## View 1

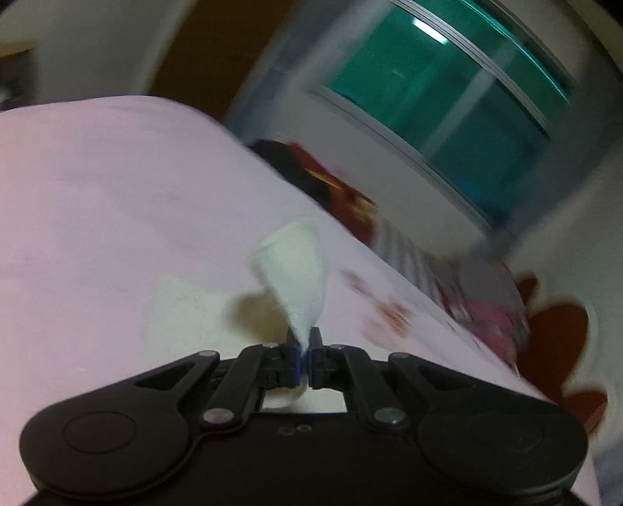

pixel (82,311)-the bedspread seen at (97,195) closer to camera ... pixel (82,311)
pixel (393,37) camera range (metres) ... 1.32
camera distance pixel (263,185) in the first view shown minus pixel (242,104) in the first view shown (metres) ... -1.08
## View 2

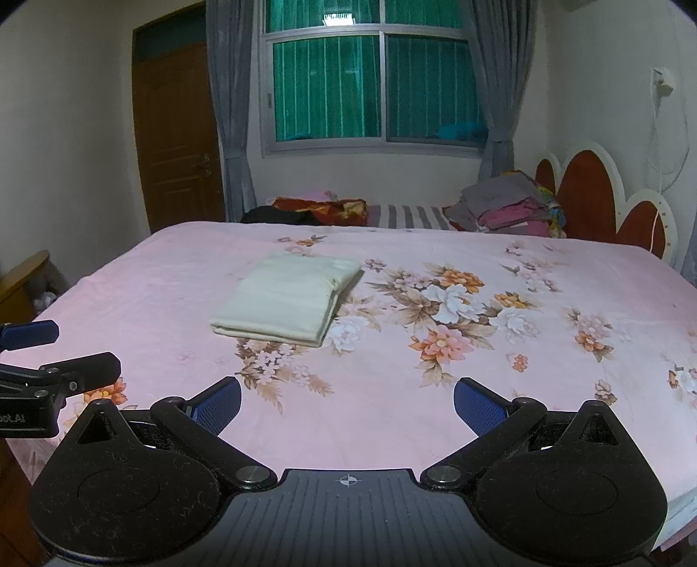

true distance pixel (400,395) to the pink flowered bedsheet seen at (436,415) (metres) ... 0.05
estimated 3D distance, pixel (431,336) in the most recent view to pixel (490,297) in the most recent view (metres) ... 0.18
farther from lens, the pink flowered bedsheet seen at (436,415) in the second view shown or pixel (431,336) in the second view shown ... pixel (431,336) in the second view shown
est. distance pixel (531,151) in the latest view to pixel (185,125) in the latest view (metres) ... 2.55
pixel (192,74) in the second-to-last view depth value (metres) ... 1.57
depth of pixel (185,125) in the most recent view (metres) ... 1.97
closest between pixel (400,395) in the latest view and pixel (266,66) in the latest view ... pixel (400,395) in the latest view
